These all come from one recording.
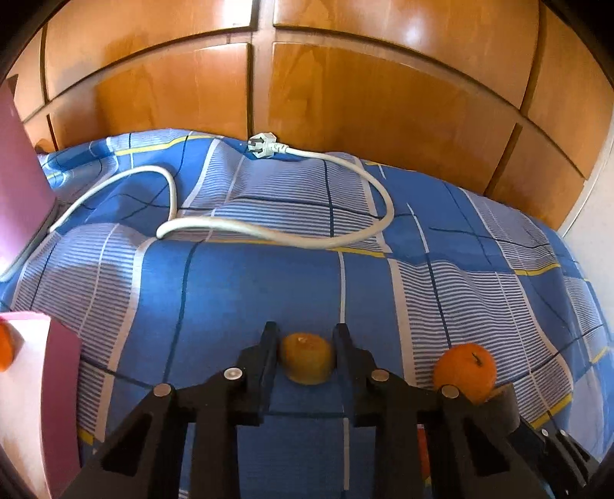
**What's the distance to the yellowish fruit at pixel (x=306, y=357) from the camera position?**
About 10.2 centimetres from the camera.

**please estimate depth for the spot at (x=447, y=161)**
Somewhere near 27.4 centimetres.

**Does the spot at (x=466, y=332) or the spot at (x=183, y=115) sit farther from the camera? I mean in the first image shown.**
The spot at (x=183, y=115) is the farther one.

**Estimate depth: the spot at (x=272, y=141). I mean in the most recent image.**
Roughly 24.7 centimetres from the viewpoint.

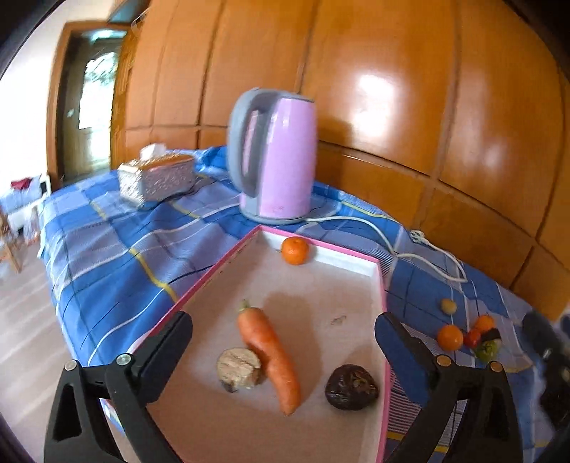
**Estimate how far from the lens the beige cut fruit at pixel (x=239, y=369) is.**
13.9 centimetres or so.

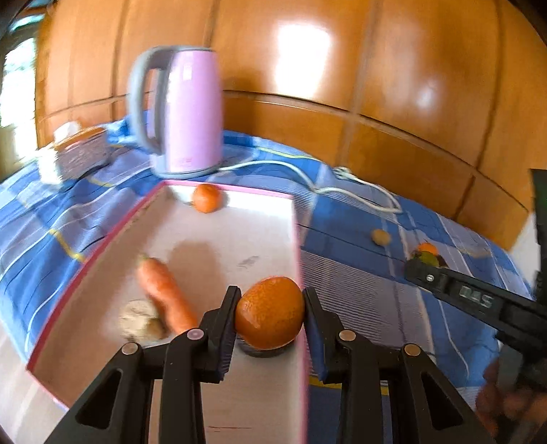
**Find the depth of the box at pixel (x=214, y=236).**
25.1 centimetres.

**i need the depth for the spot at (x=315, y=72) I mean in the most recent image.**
The depth is 41.8 centimetres.

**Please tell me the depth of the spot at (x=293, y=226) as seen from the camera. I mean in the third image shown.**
Approximately 24.3 centimetres.

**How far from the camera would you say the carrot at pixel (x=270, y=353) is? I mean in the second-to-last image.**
About 15.7 centimetres.

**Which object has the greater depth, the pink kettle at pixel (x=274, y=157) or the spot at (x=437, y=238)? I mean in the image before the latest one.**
The spot at (x=437, y=238), by depth.

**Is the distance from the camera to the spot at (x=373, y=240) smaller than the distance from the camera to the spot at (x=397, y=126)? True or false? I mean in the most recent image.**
True

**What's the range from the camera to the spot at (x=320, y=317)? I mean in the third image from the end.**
Looks like 13.2 centimetres.

